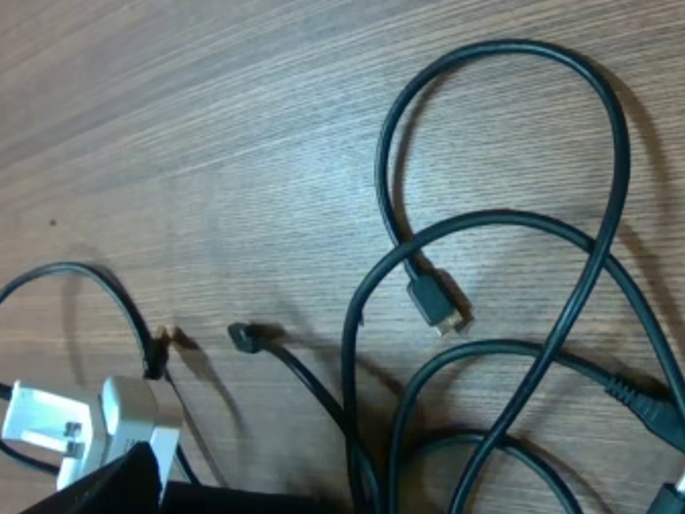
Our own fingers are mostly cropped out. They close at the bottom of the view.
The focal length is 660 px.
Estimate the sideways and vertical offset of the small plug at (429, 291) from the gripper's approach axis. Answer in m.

0.01 metres to the left, then 0.06 metres down

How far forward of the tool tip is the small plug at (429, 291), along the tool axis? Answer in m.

approximately 0.18 metres

